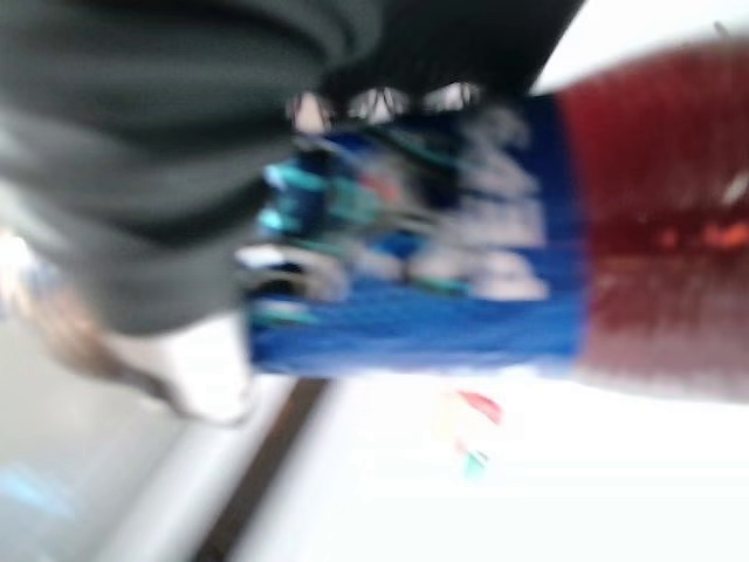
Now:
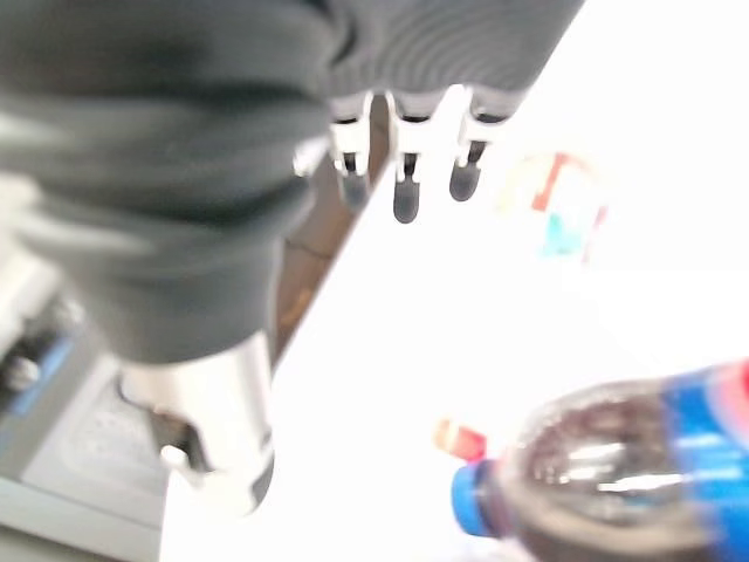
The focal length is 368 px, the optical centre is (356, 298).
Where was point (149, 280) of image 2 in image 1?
on the gripper
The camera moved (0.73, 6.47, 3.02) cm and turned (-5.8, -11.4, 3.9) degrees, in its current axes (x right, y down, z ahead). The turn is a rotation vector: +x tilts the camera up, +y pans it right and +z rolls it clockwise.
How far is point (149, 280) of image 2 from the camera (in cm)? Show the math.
Match in image 1: it moves with the camera, so can't triangulate
Estimated depth ≈ 6.7 cm
